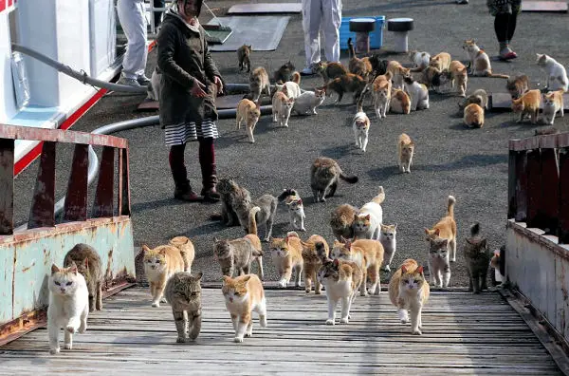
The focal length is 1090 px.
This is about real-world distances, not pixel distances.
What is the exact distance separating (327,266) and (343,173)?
567 cm

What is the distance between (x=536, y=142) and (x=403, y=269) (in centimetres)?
132

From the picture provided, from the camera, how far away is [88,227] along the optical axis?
27.3 feet

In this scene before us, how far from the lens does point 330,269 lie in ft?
25.7

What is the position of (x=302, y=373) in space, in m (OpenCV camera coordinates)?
(0.09, 0.97, 5.70)

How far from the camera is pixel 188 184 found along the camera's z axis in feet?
41.0

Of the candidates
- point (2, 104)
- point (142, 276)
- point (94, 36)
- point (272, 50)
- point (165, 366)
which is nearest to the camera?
point (165, 366)

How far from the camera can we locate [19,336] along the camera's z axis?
21.9 feet

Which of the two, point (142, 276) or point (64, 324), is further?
point (142, 276)

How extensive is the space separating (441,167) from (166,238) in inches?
167

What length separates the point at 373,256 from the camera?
357 inches

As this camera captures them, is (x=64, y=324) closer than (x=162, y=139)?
Yes

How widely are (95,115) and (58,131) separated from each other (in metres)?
9.36

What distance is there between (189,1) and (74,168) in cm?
319

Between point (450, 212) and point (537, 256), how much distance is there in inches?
125

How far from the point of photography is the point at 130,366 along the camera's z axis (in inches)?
231

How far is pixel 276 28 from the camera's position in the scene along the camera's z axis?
2414 cm

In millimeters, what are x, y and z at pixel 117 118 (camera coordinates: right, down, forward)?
(-2541, -1058, 16594)

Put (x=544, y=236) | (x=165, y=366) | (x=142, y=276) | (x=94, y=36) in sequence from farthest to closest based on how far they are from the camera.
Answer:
(x=94, y=36) → (x=142, y=276) → (x=544, y=236) → (x=165, y=366)

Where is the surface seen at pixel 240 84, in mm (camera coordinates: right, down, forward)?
(-737, -1735, 18266)

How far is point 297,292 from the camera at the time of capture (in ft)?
30.3

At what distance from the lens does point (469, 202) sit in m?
12.3
